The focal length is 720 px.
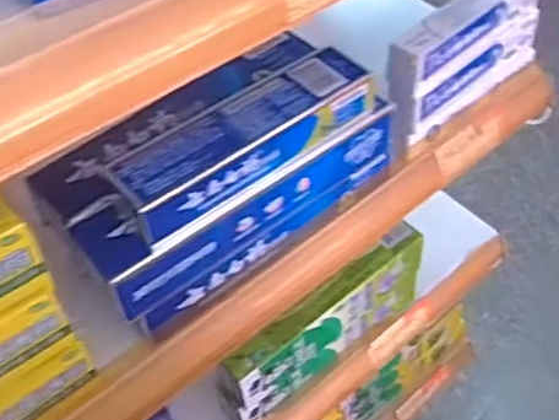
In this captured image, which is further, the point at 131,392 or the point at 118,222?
the point at 131,392

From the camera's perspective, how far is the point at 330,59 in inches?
19.88

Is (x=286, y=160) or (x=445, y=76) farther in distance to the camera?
(x=445, y=76)

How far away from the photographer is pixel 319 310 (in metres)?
0.665

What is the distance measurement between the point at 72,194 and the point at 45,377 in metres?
0.115

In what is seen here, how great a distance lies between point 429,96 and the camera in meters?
0.563

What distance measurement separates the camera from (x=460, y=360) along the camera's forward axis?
3.510 feet

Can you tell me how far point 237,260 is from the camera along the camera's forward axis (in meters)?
0.509

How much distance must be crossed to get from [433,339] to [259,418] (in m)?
0.350

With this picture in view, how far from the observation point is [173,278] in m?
0.471

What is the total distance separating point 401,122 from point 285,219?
0.437 feet

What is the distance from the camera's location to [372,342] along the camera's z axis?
76.3 centimetres

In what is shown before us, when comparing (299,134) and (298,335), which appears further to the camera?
(298,335)

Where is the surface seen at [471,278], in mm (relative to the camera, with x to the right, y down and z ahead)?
(243, 86, 893)

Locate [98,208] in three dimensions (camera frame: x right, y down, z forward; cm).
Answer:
(-10.9, -0.1, 46.4)

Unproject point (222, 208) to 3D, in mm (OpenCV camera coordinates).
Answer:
(-34, -1, 460)

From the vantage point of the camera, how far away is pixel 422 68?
21.09 inches

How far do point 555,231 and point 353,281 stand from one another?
1.446 meters

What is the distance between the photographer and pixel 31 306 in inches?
15.80

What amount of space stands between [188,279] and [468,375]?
1248mm

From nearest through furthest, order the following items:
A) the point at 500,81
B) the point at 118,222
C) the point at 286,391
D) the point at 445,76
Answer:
the point at 118,222 < the point at 445,76 < the point at 500,81 < the point at 286,391

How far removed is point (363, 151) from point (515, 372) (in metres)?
1.237

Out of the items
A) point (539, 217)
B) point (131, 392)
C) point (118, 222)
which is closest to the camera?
point (118, 222)
